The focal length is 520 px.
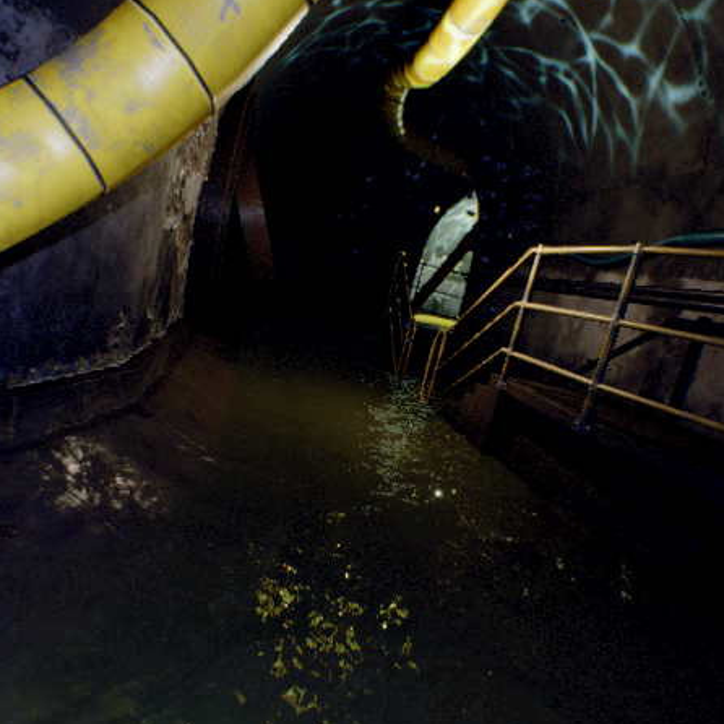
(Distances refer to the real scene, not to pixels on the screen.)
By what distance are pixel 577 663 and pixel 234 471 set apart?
2.19 m

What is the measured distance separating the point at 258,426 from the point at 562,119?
5424mm

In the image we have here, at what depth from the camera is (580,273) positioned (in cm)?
663

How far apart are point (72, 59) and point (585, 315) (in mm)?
3602

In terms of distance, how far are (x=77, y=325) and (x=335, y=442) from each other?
287 centimetres

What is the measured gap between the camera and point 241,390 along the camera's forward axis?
211 inches

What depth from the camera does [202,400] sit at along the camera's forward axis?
4.29 meters

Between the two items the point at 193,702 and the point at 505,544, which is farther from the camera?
the point at 505,544

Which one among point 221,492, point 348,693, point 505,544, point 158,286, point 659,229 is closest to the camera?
point 348,693

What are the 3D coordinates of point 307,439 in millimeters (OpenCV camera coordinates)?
(-503, 692, 4589)

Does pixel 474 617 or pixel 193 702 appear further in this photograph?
pixel 474 617

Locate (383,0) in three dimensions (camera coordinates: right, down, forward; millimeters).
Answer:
(225, -4196, 6153)

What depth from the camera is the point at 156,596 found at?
6.80 feet

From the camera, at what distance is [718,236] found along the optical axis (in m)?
4.60

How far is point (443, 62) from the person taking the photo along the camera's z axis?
5438 mm

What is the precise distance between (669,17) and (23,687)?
6315 millimetres

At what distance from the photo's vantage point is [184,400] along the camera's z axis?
396 centimetres

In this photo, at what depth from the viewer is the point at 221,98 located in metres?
1.87

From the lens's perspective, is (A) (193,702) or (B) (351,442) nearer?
(A) (193,702)

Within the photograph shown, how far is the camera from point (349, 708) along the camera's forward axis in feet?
6.49

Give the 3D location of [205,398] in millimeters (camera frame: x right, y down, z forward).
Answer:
(-1368, 320, 4388)

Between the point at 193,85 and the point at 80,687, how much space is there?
79.2 inches

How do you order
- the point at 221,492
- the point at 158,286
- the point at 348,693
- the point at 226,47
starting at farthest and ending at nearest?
the point at 158,286, the point at 221,492, the point at 348,693, the point at 226,47
